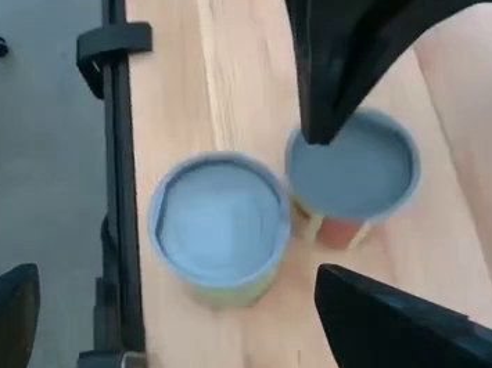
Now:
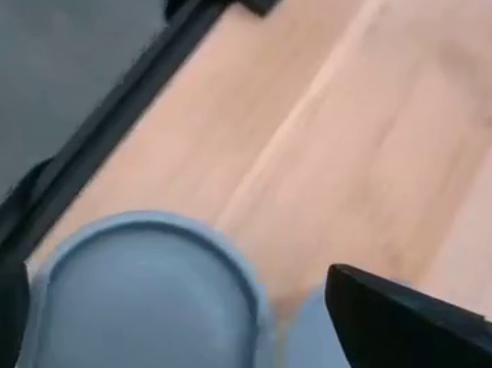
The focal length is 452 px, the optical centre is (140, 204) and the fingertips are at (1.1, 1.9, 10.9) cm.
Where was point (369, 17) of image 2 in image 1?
[205, 0]
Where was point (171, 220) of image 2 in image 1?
[189, 159]
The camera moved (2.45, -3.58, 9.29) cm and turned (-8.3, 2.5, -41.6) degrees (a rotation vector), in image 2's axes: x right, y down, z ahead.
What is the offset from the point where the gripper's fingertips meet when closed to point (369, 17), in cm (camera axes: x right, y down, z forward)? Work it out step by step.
Match in image 1: (205, 0)
Lens distortion: small
Without the rotation = (205, 0) rotated by (8.3, -2.5, 41.6) degrees = (339, 20)
Disparity in x = 339 - 369 = -30 px
Pixels from centre = 339 - 140 = 199 px
Depth = (focal length * move right - pixels from centre * move ahead) / disparity = (452 * 2.45 - 199 * 9.29) / (-30) = (1107.4 - 1848.71) / (-30) = -741.31 / (-30) = 24.7 cm
Right of the camera = (x - centre x) * depth / focal length = (369 - 140) * 24.7 / 452 = 12.5 cm
Down from the camera = (y - centre y) * depth / focal length = (17 - 204) * 24.7 / 452 = -10.2 cm
From the fingertips = (right, down, depth) - fingertips = (12.5, -10.2, 24.7) - (1.1, 1.9, 10.9) = (11.4, -12.1, 13.8) cm
If I closed now, would that point be between the fingertips? no
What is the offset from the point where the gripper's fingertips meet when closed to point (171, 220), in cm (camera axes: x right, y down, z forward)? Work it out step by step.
Match in image 1: (189, 159)
Lens distortion: small
Without the rotation = (189, 159) rotated by (8.3, -2.5, 41.6) degrees = (212, 136)
Disparity in y = 136 - 220 = -84 px
Pixels from centre = 136 - 204 = -68 px
Depth = (focal length * move down - pixels from centre * move ahead) / disparity = (452 * (-3.58) - (-68) * 9.29) / (-84) = (-1618.16 - (-631.72)) / (-84) = -986.44 / (-84) = 11.7 cm
Right of the camera = (x - centre x) * depth / focal length = (171 - 140) * 11.7 / 452 = 0.8 cm
Down from the camera = (y - centre y) * depth / focal length = (220 - 204) * 11.7 / 452 = 0.4 cm
From the fingertips = (right, down, depth) - fingertips = (0.8, 0.4, 11.7) - (1.1, 1.9, 10.9) = (-0.3, -1.5, 0.8) cm
If I closed now, would that point be between the fingertips? maybe
